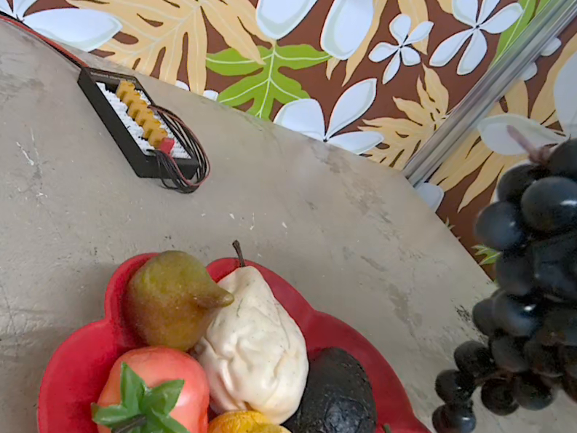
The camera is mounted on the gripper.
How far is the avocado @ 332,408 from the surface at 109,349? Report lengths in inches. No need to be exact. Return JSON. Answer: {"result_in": 5}
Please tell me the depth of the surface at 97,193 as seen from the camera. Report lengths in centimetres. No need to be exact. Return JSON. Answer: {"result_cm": 37}
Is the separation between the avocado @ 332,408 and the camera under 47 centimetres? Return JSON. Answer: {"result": true}
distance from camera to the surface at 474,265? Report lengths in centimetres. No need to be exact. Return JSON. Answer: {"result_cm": 80}
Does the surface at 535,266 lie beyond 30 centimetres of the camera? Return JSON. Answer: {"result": false}
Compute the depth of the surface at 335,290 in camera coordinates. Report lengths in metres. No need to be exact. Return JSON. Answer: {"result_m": 0.49}
